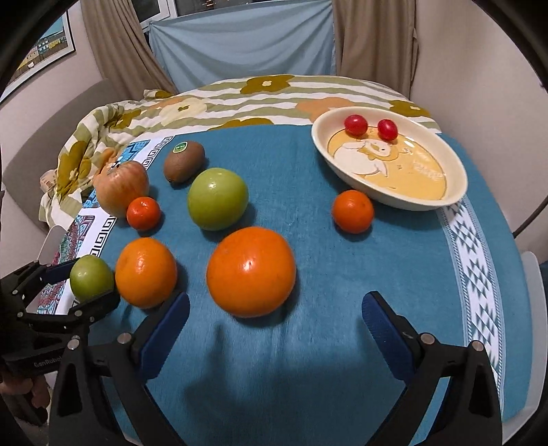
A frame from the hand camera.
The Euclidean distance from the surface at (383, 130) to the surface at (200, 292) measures 0.296 m.
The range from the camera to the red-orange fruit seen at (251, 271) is 0.116 m.
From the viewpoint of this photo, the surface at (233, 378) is 0.121 m away.
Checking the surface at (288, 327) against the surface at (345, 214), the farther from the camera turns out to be the surface at (345, 214).
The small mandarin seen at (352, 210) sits 0.159 m from the camera.
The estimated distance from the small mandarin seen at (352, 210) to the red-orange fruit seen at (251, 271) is 0.095 m.
